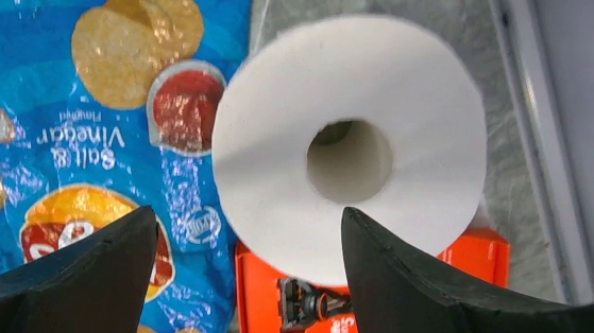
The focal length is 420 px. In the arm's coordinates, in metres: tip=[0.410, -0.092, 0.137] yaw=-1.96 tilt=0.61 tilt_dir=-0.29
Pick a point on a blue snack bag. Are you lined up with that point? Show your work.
Blue snack bag: pixel (108, 24)
Where the gripper would land, going straight down: (253, 198)
Error right in the image ~ -0.090 m
Error up in the image ~ 0.074 m
Image right, in the arm's axes = (cos(yaw), sin(yaw)) = (cos(-1.96), sin(-1.96)) = (-0.379, -0.925)
Image up, in the arm's axes = (-sin(yaw), cos(yaw)) = (0.925, -0.379)
Move = error right * image right + error up * image up = -0.090 * (-0.379, -0.925) + 0.074 * (0.925, -0.379) = (0.103, 0.055) m
Target = tip + move = (0.410, -0.092) + (0.103, 0.055) = (0.513, -0.037) m
Length of the move = sqrt(0.103**2 + 0.055**2) = 0.117 m
Lined up (within 0.02 m)? 0.117 >= 0.02, so no
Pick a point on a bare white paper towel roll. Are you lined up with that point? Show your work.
Bare white paper towel roll: pixel (408, 162)
Where the gripper would land, going straight down: (253, 198)
Error right in the image ~ 0.060 m
Error up in the image ~ 0.016 m
Image right, in the arm's axes = (cos(yaw), sin(yaw)) = (cos(-1.96), sin(-1.96)) = (-0.379, -0.925)
Image up, in the arm's axes = (-sin(yaw), cos(yaw)) = (0.925, -0.379)
Move = error right * image right + error up * image up = 0.060 * (-0.379, -0.925) + 0.016 * (0.925, -0.379) = (-0.008, -0.062) m
Target = tip + move = (0.410, -0.092) + (-0.008, -0.062) = (0.402, -0.154) m
Length of the move = sqrt((-0.008)**2 + (-0.062)**2) = 0.063 m
Lined up (within 0.02 m)? 0.063 >= 0.02, so no
